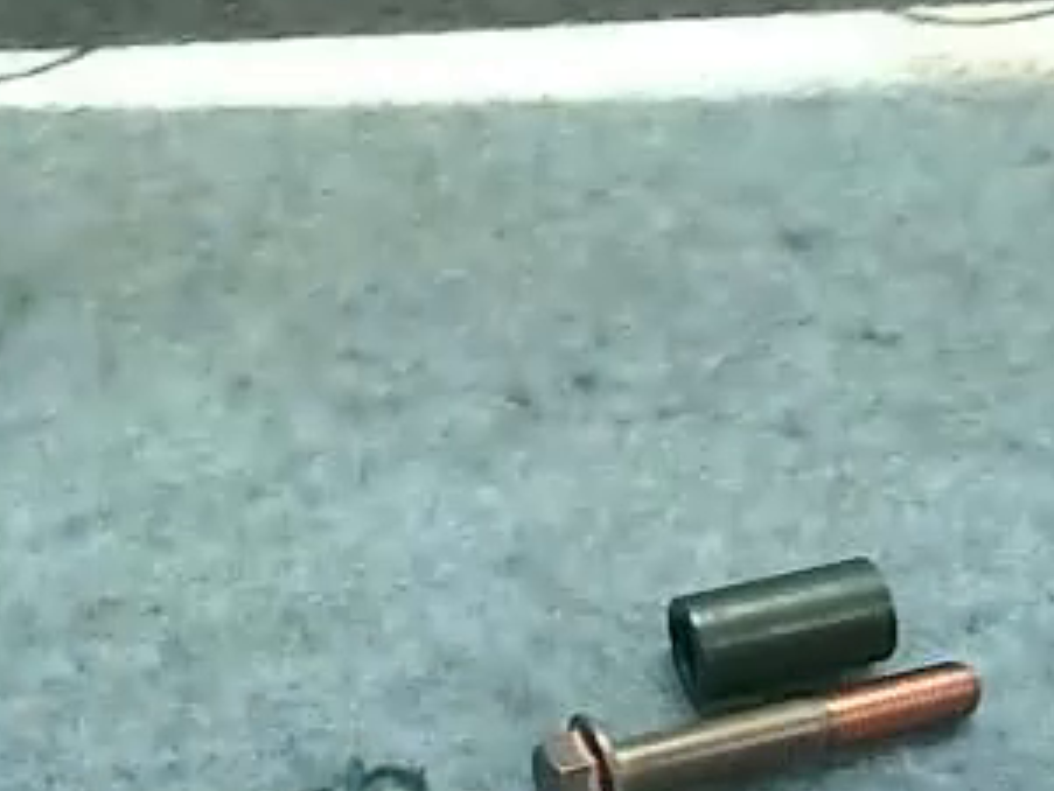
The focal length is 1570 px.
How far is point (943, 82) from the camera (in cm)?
36.4
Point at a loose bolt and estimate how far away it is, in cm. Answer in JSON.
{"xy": [747, 740], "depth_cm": 25.0}
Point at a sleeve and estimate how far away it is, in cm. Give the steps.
Position in the image: (782, 628)
Opposite edges: (673, 660), (895, 611)
Size in pixels = sqrt((895 - 673)**2 + (660 - 611)**2) = 227 px
True size ~ 3.7 cm
Distance = focal length * true size / size in pixels = 1570 * 3.7 / 227 = 25.6 cm
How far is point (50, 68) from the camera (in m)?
0.367
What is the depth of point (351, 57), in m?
0.370
